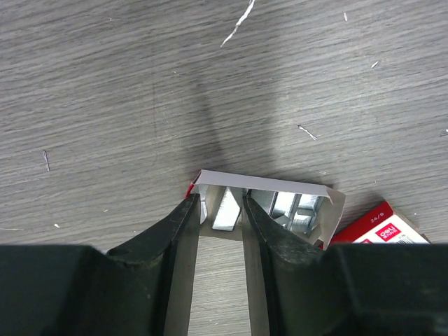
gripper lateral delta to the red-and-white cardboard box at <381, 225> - 86 millimetres right
